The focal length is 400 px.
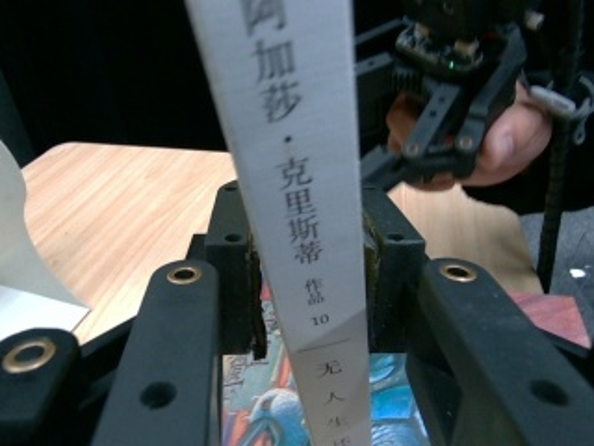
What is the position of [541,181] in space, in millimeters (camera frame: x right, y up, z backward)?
(172, 29, -295)

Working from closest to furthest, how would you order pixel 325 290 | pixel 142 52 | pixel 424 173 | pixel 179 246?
1. pixel 325 290
2. pixel 424 173
3. pixel 179 246
4. pixel 142 52

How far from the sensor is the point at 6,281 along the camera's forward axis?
0.33 meters

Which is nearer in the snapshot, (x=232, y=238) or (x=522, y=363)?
(x=522, y=363)

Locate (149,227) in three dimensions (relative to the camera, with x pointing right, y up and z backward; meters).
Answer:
(-0.153, -0.005, -0.406)

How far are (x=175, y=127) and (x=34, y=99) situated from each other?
1.731ft

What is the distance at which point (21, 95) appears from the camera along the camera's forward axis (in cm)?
123.8

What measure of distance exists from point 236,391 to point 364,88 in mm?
179

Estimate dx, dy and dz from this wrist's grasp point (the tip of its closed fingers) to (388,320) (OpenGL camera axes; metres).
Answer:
(0.018, -0.019, 0.023)

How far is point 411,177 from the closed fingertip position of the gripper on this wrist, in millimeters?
102

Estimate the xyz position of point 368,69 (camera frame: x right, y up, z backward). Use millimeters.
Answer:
(38, 83, -222)

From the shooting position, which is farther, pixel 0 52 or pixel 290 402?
pixel 0 52

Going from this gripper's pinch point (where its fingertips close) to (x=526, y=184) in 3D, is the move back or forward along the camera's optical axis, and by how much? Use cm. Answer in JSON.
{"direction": "forward", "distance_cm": 18.9}

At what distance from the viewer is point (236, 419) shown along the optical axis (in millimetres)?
198

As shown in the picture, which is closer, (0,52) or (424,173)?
(424,173)

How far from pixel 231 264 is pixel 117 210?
394mm

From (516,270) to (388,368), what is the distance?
185mm

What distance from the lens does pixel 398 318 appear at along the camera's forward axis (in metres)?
0.09

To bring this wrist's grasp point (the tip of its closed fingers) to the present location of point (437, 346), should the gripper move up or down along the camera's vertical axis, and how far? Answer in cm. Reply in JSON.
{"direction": "down", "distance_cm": 2.1}

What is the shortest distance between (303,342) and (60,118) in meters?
1.54

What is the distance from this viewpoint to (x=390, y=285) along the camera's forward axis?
86mm

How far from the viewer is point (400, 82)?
22.9cm

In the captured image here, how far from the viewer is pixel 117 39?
1085 millimetres

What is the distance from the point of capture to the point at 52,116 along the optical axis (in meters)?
1.33

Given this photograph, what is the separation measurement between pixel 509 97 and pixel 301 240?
0.19 m

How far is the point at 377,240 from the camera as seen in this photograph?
0.284 feet

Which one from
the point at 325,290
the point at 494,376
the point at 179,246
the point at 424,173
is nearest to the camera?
the point at 494,376
